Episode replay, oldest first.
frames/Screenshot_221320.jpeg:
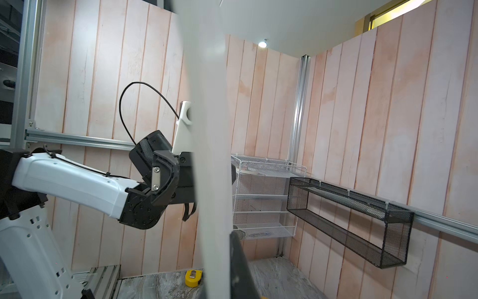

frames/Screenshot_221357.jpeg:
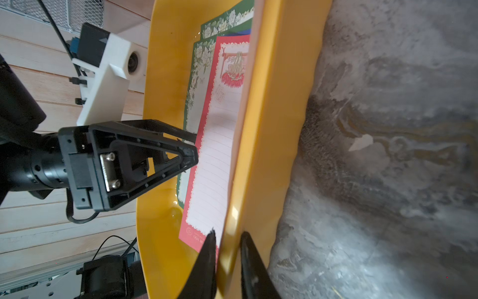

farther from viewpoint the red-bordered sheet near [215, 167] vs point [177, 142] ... the red-bordered sheet near [215, 167]
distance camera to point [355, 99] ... 0.101 metres
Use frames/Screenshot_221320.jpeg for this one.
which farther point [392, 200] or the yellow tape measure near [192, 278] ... the yellow tape measure near [192, 278]
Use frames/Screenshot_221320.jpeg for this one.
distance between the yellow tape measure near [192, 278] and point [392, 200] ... 0.692 metres
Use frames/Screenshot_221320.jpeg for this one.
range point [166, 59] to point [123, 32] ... 0.160 metres
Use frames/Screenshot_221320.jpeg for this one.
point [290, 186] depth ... 0.715 metres
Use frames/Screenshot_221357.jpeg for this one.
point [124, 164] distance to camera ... 0.135 metres
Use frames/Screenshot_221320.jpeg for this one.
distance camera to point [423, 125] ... 0.464 metres
